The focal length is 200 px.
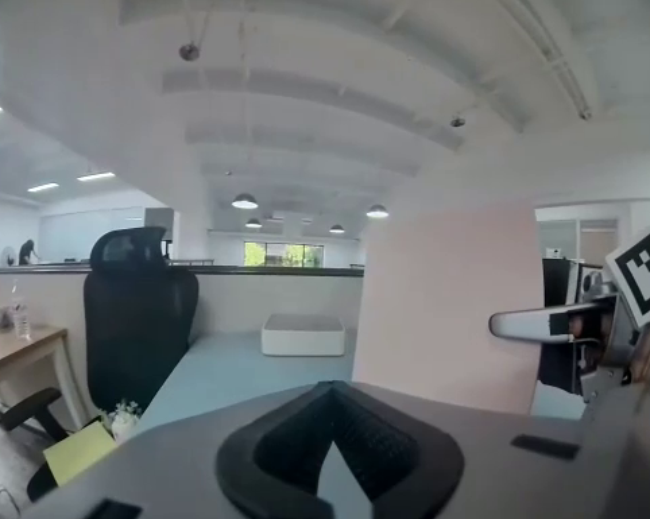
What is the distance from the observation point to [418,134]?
10.572ft

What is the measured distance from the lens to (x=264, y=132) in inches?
136.13

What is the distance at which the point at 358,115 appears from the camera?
3.072 meters

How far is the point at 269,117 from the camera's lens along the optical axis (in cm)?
314.3

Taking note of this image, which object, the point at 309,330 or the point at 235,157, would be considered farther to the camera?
the point at 235,157

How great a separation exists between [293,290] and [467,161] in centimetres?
437.2

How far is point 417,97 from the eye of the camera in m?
2.490

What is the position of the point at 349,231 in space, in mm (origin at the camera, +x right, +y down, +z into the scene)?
(803, -921, 6539)

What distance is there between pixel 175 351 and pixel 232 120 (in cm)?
393.1

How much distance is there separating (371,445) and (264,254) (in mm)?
6552

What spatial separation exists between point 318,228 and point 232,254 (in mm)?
2883

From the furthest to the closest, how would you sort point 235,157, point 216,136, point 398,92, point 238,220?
point 238,220, point 235,157, point 216,136, point 398,92

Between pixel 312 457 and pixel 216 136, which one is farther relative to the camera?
pixel 216 136

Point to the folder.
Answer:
(448, 308)

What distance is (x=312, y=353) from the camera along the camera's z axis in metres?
0.574

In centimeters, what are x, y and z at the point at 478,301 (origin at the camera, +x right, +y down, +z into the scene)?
(16.7, 4.3, 18.8)

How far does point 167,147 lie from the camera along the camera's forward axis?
111.24 inches

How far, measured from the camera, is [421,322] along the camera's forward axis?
0.717 ft
